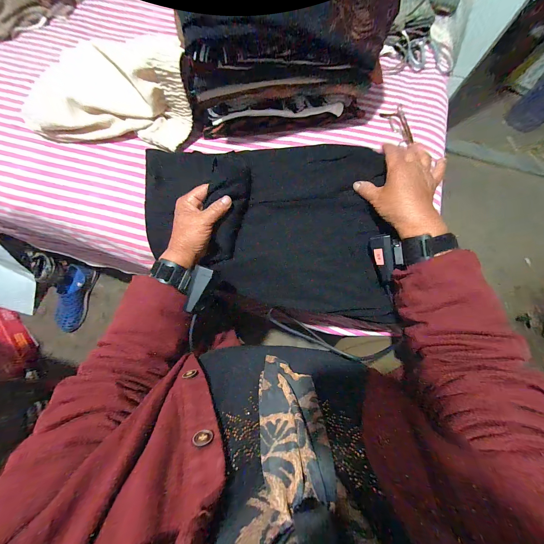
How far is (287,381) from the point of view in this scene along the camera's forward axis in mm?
253

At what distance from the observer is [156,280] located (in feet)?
1.066

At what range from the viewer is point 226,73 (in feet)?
1.305

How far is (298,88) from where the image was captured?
421 mm

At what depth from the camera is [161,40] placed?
1.099 feet

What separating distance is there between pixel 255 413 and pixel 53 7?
3.185 feet

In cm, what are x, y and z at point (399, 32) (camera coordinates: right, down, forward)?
(29.2, -54.8, 52.9)

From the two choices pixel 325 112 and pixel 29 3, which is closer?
pixel 325 112

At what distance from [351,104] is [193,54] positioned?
29.3cm

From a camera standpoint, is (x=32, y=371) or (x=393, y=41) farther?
(x=32, y=371)

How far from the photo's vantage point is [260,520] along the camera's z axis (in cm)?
13.6

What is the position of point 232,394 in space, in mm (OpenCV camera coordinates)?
(-41, 125, 236)

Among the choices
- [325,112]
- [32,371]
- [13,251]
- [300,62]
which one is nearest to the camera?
[300,62]

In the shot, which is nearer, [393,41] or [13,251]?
[393,41]

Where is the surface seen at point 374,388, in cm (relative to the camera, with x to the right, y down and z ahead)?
(12.2, 13.8, 27.5)

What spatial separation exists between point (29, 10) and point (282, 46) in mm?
646

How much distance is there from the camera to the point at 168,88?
0.388 meters

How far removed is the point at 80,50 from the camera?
47.1 centimetres

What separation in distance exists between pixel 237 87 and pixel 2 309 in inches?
48.95

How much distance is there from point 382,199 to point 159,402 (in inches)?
14.91

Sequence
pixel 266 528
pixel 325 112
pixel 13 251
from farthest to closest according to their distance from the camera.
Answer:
pixel 13 251
pixel 325 112
pixel 266 528

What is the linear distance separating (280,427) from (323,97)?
0.525 m

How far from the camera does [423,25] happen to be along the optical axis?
1.742 ft
